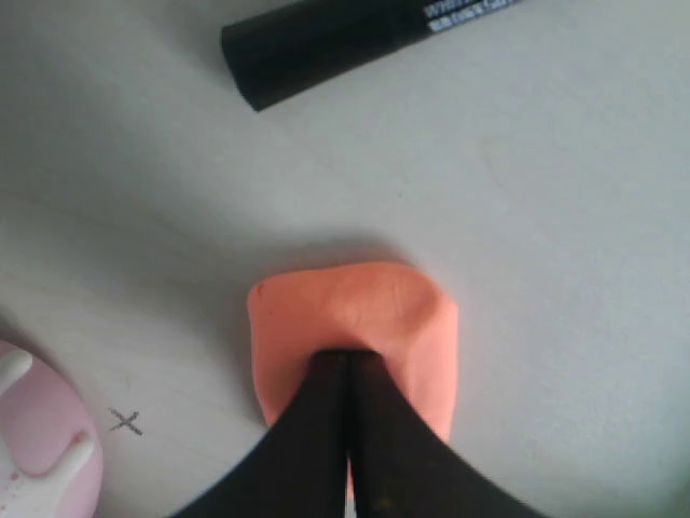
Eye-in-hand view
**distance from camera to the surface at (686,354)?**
127 mm

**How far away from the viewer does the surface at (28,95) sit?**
114 mm

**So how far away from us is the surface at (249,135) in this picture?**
115 mm

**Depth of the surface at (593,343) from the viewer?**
127 mm

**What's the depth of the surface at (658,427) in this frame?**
133 mm

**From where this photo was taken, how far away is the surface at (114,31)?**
110 mm

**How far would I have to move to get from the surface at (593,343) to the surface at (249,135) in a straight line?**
93 mm

